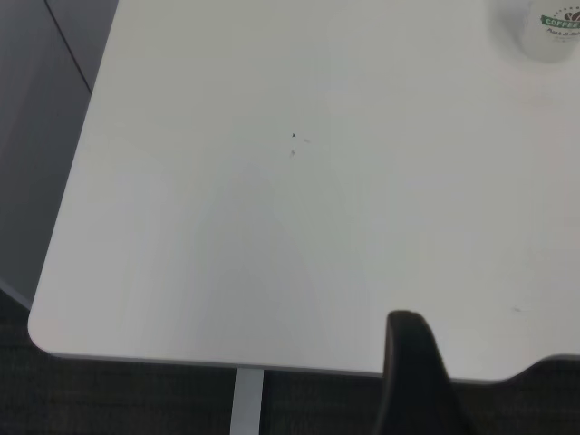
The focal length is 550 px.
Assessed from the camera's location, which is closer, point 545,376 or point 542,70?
point 542,70

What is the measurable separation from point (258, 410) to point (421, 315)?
76.9cm

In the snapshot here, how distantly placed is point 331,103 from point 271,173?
0.103 meters

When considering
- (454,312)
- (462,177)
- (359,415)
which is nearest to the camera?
(454,312)

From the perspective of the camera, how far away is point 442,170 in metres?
0.540

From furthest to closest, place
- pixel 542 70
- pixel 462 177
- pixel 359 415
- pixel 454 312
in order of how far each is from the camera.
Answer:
pixel 359 415 → pixel 542 70 → pixel 462 177 → pixel 454 312

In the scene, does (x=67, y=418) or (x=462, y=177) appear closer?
(x=462, y=177)

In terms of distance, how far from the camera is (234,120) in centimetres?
57.2

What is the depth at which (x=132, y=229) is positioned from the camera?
520 millimetres

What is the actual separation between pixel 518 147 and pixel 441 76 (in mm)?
111

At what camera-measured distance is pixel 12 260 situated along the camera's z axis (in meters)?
0.837

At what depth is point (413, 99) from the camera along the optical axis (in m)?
0.578

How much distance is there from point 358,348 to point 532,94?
1.062 ft

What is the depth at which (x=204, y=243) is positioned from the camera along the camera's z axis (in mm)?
512

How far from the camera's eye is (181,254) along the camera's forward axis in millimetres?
508

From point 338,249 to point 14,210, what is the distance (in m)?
0.573

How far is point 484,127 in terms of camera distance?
1.837ft

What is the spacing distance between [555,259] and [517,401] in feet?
2.486

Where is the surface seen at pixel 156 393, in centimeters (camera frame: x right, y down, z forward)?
(-29.6, 36.0, 118.5)

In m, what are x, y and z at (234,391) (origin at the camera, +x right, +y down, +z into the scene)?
(-0.130, 0.354, 1.175)

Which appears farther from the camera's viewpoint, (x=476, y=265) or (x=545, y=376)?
(x=545, y=376)

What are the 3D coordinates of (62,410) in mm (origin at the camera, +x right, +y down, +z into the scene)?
(-489, 391, 1178)

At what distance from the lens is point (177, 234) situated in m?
0.517
